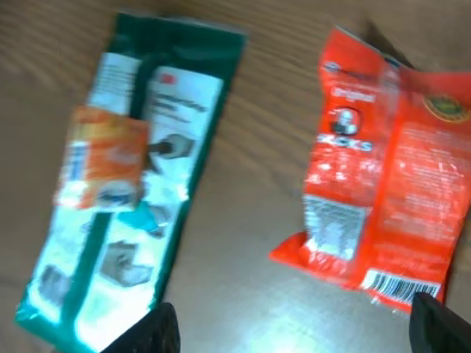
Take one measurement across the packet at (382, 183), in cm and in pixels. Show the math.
Actual size: about 14.2 cm
Endpoints: (354, 287), (414, 70)
Size in pixels = sqrt((414 - 354)^2 + (287 - 70)^2) = 225 px
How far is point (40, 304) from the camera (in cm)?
34.0
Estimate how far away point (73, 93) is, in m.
0.366
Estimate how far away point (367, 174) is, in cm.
22.3
